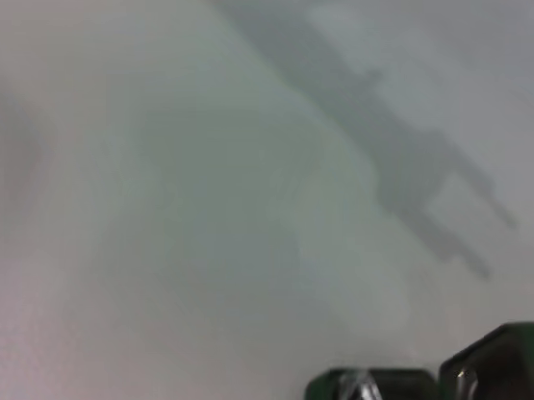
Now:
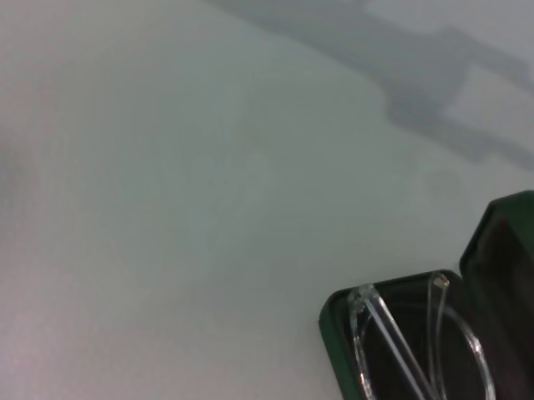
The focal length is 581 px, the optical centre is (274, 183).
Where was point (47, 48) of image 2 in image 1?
[85, 24]
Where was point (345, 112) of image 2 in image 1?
[347, 179]
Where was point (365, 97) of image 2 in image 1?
[365, 170]
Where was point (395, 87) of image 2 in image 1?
[391, 169]
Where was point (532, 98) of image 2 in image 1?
[495, 215]
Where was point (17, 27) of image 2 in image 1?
out of view
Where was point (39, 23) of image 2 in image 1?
out of view
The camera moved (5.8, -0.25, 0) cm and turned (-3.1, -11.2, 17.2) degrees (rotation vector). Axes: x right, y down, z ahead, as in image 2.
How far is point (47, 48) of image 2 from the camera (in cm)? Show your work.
Match in image 1: (85, 24)
Lens distortion: small
With the camera's turn undone = (85, 24) rotated by (3.1, 11.2, -17.2) degrees = (160, 44)
Disparity in x = 160 − 47 = 113 px
Pixels from centre = 160 − 274 = -114 px
Depth = (focal length × move right − pixels from centre × move ahead) ÷ disparity = (581 × 5.8 − (-114) × 0) ÷ 113 = (3369.8 − 0) ÷ 113 = 3369.8 ÷ 113 = 29.8 cm
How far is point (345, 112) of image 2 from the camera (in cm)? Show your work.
Match in image 1: (347, 179)
Lens distortion: small
With the camera's turn undone = (347, 179) rotated by (3.1, 11.2, -17.2) degrees = (456, 107)
Disparity in x = 456 − 345 = 111 px
Pixels from centre = 456 − 274 = 182 px
Depth = (focal length × move right − pixels from centre × move ahead) ÷ disparity = (581 × 5.8 − 182 × 0) ÷ 111 = (3369.8 − 0) ÷ 111 = 3369.8 ÷ 111 = 30.4 cm
